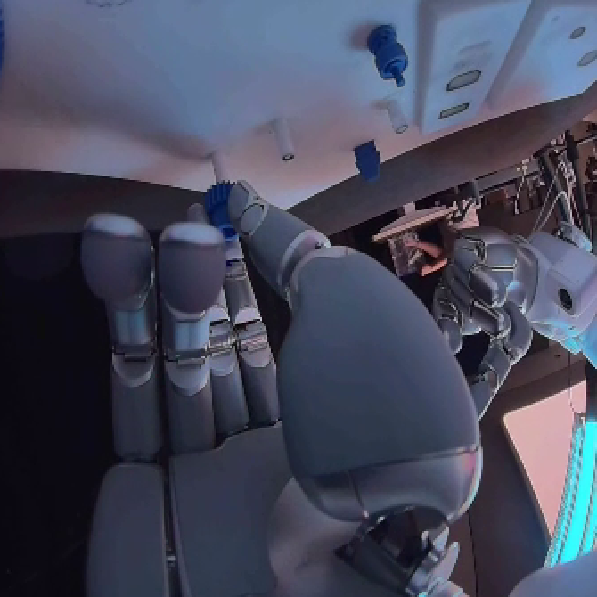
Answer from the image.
Question: Tell me the distance from the camera to the spot at 473,116. In cm, please.
Answer: ~14.7 cm

Question: Give the depth of the spot at 223,63 relative to the camera. In cm, please.
Answer: ~7.1 cm

Question: What's the distance from my viewpoint to the spot at 155,168? In cm, please.
Answer: ~11.5 cm

Question: What's the straight distance from the spot at 489,448 over to the spot at 473,116? In cm, please.
Answer: ~238.8 cm

